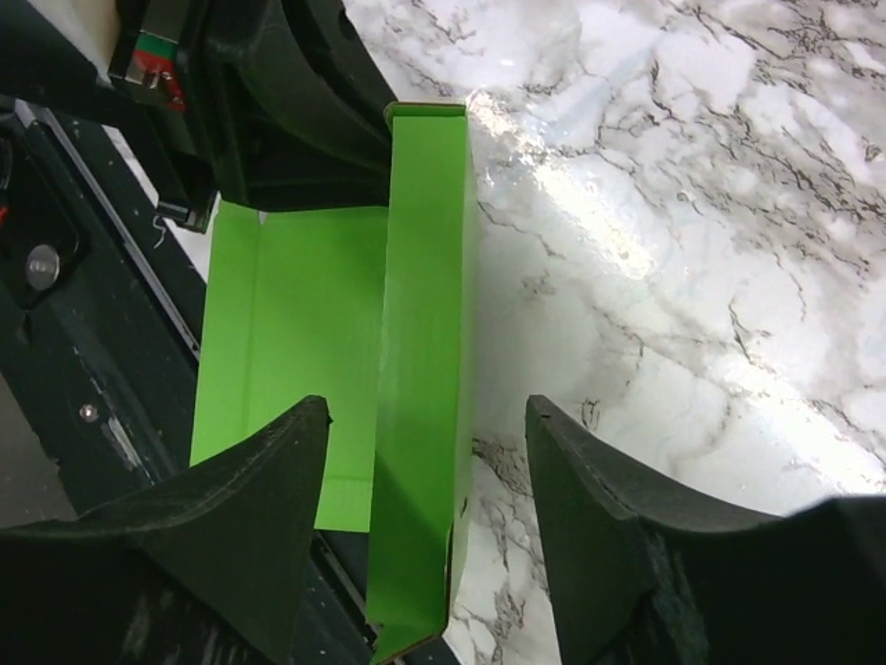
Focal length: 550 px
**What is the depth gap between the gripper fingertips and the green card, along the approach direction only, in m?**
0.087 m

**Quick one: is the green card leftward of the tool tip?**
Yes

